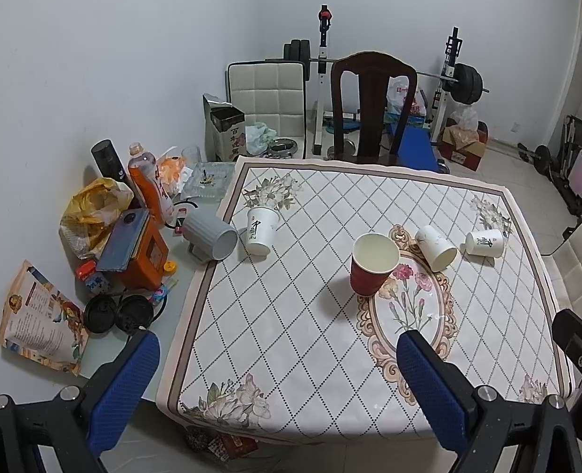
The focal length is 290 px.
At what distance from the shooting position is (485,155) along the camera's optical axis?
2.238 m

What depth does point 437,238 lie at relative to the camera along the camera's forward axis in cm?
57.2

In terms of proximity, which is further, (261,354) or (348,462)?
(348,462)

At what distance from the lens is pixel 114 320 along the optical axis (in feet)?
1.656

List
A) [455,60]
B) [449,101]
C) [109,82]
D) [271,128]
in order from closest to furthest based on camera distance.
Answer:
[109,82] → [271,128] → [455,60] → [449,101]

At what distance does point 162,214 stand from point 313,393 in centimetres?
53.5

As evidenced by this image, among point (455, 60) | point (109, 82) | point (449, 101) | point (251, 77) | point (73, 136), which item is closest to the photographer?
point (73, 136)

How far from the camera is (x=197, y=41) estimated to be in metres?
0.949

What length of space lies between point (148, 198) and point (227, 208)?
0.203m

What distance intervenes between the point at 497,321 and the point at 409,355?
58.9 centimetres

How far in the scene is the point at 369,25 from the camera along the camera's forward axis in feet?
5.792

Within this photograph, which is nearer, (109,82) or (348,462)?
(109,82)

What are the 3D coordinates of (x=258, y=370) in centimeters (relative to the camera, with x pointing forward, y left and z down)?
(46.6, 5.5, 23.3)

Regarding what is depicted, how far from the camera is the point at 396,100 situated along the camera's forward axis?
195.8 cm

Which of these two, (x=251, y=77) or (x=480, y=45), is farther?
(x=480, y=45)

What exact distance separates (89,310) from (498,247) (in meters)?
0.953

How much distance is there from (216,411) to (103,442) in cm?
43.2

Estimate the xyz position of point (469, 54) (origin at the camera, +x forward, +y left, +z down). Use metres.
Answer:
(1.754, -1.539, -1.558)

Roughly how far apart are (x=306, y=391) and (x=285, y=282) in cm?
22.4

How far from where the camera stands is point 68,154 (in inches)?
18.23

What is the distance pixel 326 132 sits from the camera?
7.961 feet

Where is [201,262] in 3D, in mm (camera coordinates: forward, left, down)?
(615, 196, 57)

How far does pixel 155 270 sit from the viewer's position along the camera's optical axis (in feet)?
1.845
